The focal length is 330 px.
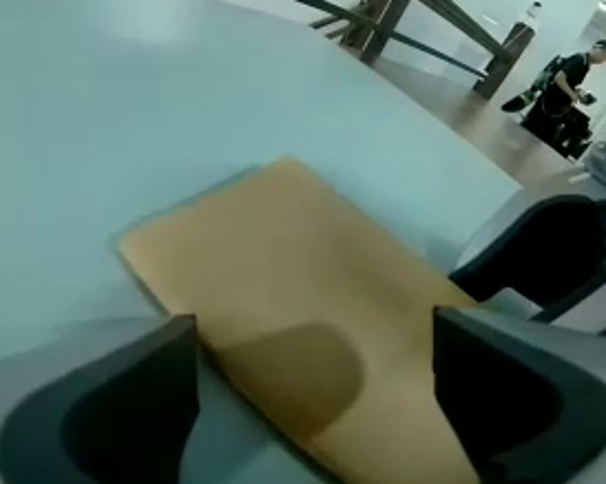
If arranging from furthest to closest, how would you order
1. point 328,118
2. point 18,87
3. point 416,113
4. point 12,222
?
point 416,113
point 328,118
point 18,87
point 12,222

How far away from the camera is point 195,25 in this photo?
360mm

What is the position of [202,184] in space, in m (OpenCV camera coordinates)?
(-0.056, -0.031, 0.181)

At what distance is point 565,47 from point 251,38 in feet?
15.561

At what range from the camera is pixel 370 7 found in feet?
8.857

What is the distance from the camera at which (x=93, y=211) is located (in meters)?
0.139

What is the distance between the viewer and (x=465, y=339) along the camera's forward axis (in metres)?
0.085

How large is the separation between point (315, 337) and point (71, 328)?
0.303ft

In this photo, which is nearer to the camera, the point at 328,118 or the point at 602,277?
the point at 602,277

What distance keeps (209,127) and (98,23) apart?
0.197 metres

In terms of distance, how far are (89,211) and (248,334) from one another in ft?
0.289

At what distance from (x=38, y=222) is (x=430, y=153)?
1.206 ft

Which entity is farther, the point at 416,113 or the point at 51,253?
the point at 416,113

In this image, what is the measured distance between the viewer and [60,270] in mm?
115

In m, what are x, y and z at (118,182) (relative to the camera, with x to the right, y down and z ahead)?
(-0.093, -0.026, 0.155)

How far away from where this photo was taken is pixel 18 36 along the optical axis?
187 mm

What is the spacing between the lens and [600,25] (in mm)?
2897

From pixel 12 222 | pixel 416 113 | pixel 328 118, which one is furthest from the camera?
pixel 416 113

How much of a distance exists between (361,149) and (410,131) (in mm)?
136

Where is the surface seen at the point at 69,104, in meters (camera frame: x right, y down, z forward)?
(-0.147, -0.077, 0.172)

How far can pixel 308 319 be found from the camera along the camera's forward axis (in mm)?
145

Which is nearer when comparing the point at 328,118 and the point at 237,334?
the point at 237,334

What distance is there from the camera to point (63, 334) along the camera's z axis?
0.108 meters
